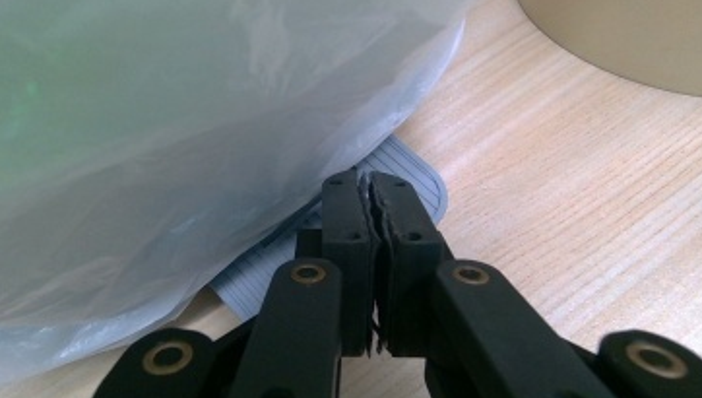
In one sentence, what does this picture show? A black two-fingered gripper reaches toward a ridged blue-grey item partly covered by a translucent plastic bag on a light wood-grain surface, with a tan curved object at the top right.
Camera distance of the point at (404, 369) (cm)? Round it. 11 centimeters
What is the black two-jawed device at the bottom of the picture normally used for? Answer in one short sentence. It is used for grasping and holding objects.
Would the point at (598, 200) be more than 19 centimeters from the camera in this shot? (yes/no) No
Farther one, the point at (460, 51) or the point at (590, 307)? The point at (460, 51)
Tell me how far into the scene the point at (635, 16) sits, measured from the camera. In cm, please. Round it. 14 centimeters
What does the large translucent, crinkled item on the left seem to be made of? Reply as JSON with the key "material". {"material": "plastic"}
